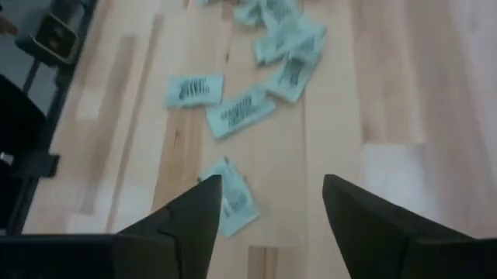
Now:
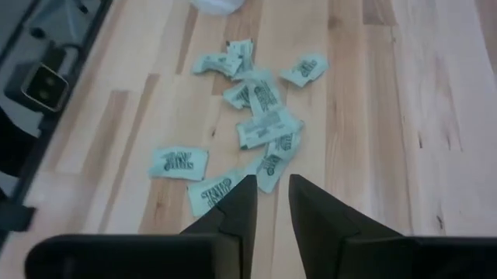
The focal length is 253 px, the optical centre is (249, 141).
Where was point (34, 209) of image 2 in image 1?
[59, 156]
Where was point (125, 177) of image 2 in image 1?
[141, 114]
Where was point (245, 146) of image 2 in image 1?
[263, 62]
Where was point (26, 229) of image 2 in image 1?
[53, 175]
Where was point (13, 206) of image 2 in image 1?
[40, 154]
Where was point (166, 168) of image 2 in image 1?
[181, 97]
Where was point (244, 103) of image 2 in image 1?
[257, 19]
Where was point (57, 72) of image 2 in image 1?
[65, 23]
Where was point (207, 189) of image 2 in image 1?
[226, 110]
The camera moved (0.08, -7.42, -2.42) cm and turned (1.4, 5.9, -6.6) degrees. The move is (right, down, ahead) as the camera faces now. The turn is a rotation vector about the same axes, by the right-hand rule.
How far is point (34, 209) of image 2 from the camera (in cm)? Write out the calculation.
Same point in image 1: (59, 156)
Lens distortion: small
With the camera's turn undone = (59, 156) rotated by (-1.4, -5.9, 6.6) degrees = (14, 138)
Shift in y = 138 - 209 = -71 px
Pixels from centre = 138 - 141 = -3 px
Depth = (focal length × move down - pixels from centre × move ahead) / shift = (253 × (-7.42) - (-3) × (-2.42)) / (-71) = (-1877.26 - 7.26) / (-71) = -1884.52 / (-71) = 26.5 cm
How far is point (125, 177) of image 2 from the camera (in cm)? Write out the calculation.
Same point in image 1: (141, 114)
Lens distortion: small
With the camera's turn undone = (141, 114) rotated by (-1.4, -5.9, 6.6) degrees = (113, 105)
Shift in y = 105 - 177 = -72 px
Pixels from centre = 105 - 141 = -36 px
Depth = (focal length × move down - pixels from centre × move ahead) / shift = (253 × (-7.42) - (-36) × (-2.42)) / (-72) = (-1877.26 - 87.12) / (-72) = -1964.38 / (-72) = 27.3 cm
